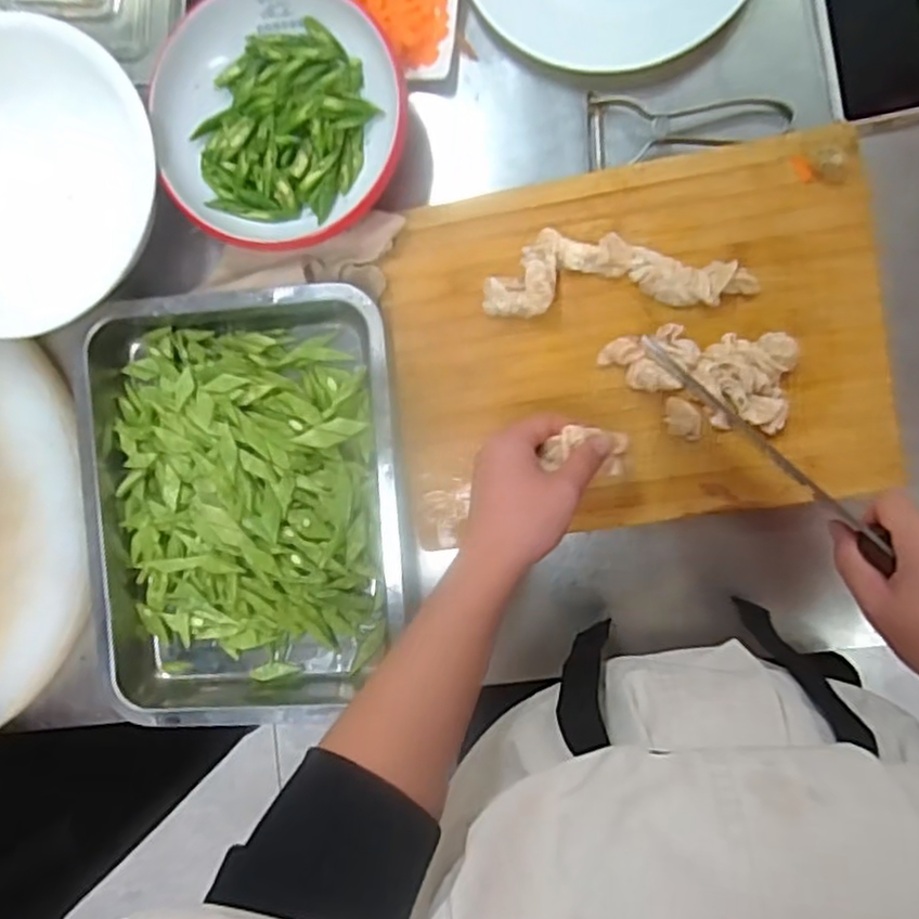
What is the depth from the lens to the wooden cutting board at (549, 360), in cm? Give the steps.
Edge pixels: (393, 373), (884, 304)
Real size parallel to the image plane ≈ 39.2 cm
Apparent size = √((884 − 393)² + (373 − 304)²) = 496 px
Focal length ≈ 730 px
Distance from the camera = focal length × real size / apparent size = 730 × 39.2 / 496 = 57.7 cm
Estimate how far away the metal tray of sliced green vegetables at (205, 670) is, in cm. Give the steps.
Edge pixels: (246, 289), (246, 723)
Real size parallel to the image plane ≈ 36.7 cm
Apparent size = 723 − 289 = 434 px
Distance from the camera = focal length × real size / apparent size = 730 × 36.7 / 434 = 61.7 cm
